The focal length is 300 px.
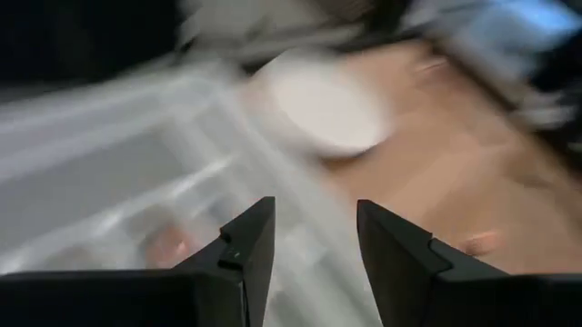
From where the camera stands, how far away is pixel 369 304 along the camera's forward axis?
28.5 cm

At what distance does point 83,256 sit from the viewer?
0.239 metres

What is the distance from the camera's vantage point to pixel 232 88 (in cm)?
40.2

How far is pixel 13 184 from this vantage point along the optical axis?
25.1 cm

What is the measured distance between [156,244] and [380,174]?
283 millimetres

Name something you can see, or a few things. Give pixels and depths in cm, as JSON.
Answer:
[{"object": "tray", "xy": [110, 154], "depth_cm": 29.6}]

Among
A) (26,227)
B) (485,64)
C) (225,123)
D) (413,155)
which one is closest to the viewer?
(26,227)

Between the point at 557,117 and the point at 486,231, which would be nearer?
the point at 486,231

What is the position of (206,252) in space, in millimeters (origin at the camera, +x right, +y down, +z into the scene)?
(-20, 20, 68)

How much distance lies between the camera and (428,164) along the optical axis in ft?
1.445

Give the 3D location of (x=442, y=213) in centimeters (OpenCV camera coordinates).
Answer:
(19.9, 6.2, 39.2)

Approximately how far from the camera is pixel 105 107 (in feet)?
0.926

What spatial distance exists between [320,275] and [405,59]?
1.651ft

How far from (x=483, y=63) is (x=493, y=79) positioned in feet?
0.189

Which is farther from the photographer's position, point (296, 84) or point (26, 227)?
point (296, 84)

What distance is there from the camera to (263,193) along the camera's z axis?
322mm

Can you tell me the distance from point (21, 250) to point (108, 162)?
0.324 ft

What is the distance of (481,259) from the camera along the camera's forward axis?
367 millimetres
